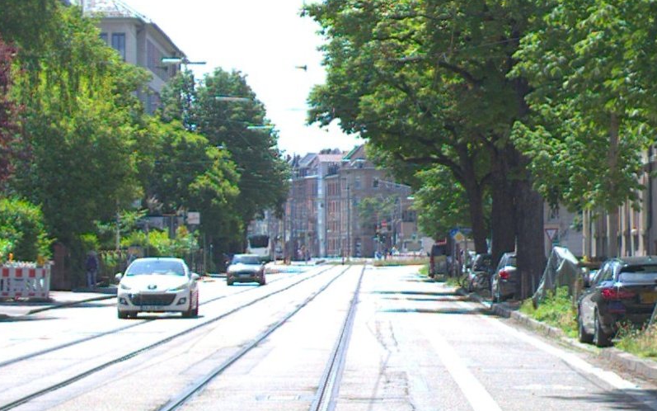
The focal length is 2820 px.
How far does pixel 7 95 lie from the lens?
6934 centimetres

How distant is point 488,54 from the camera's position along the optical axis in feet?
246

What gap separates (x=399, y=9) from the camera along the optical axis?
251 ft

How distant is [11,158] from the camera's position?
6950cm

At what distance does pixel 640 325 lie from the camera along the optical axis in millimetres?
40794

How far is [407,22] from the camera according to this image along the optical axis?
7624 cm

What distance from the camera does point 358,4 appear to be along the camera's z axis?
77.1m
